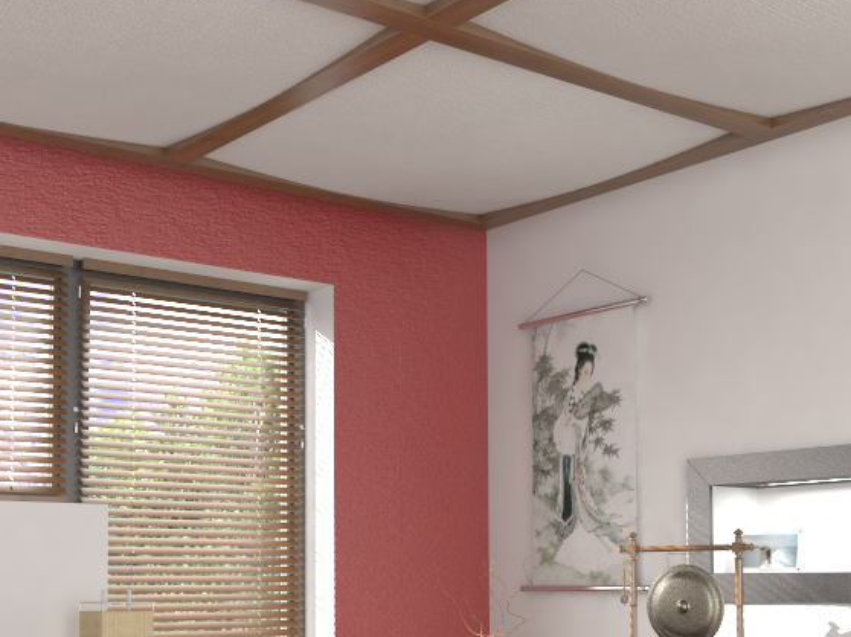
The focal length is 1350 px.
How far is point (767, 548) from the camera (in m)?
4.71
